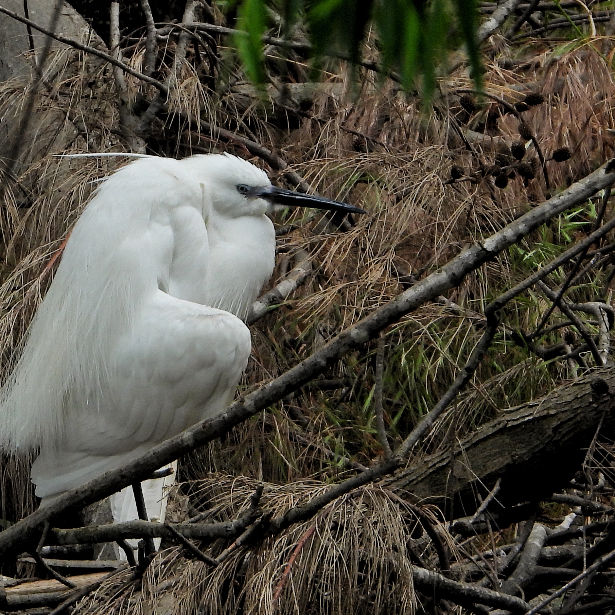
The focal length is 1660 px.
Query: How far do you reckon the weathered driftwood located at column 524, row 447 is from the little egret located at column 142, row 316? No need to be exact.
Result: About 44 centimetres, straight-line.
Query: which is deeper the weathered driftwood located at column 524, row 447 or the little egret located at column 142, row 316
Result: Farther: the little egret
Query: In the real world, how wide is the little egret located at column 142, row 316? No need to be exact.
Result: I'd say 21 centimetres.
